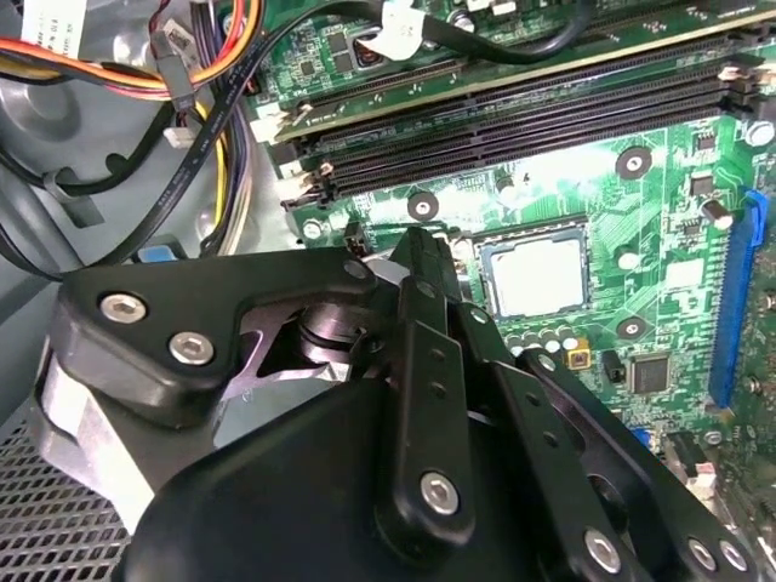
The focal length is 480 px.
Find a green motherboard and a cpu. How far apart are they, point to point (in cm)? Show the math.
Green motherboard: pixel (655, 218), depth ≈ 17.7 cm
Cpu: pixel (537, 273), depth ≈ 18.6 cm
Difference in the image plane ≈ 4.6 cm
Depth difference = 18.6 − 17.7 = 0.9 cm
Straight-line distance = √(difference in the image plane² + depth difference²) = √(4.6² + 0.9²) = 4.7 cm
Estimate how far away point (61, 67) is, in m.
0.118
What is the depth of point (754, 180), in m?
0.166
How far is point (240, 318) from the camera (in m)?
0.082
